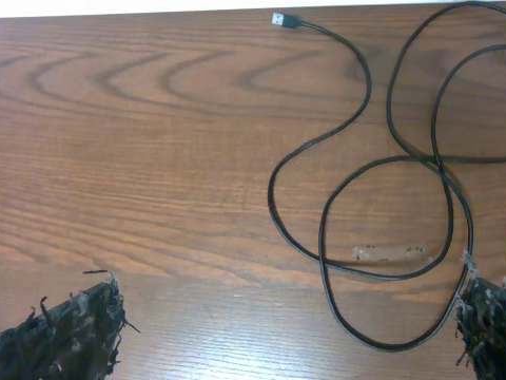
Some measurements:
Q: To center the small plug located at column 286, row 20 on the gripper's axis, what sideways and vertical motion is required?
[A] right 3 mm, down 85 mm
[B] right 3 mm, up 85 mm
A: B
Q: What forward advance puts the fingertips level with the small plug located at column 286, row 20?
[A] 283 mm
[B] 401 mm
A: B
